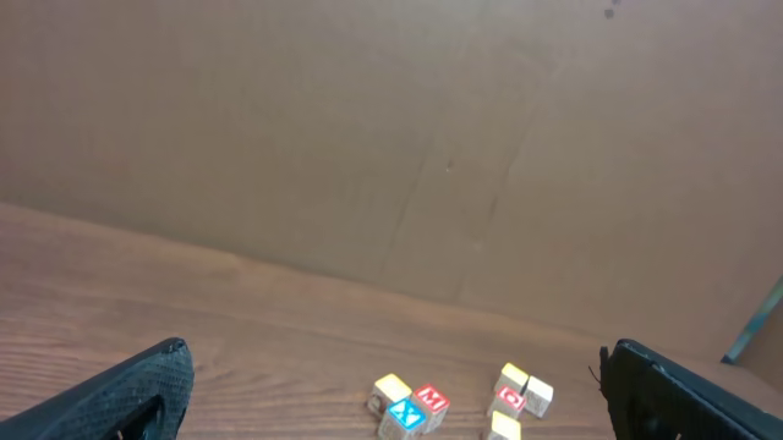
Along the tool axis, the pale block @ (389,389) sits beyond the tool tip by 214 millimeters.
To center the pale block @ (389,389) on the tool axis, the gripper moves 4 millimeters left and 257 millimeters down.
